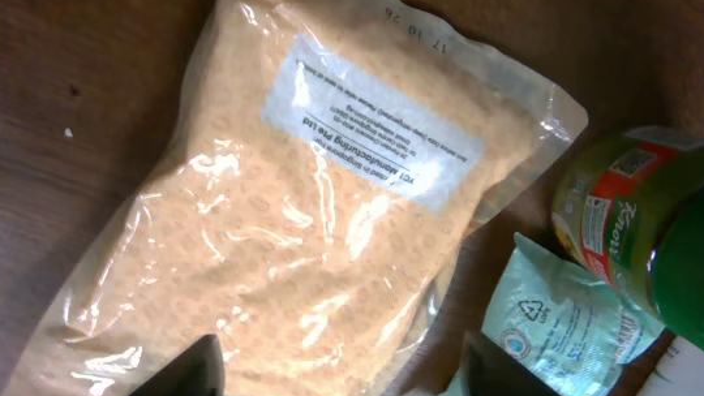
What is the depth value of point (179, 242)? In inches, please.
6.4 inches.
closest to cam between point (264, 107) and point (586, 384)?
Point (264, 107).
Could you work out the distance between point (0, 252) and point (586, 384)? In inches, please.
10.0 inches.
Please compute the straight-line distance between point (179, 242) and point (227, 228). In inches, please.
0.8 inches.
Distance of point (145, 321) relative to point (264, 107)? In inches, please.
4.2 inches.
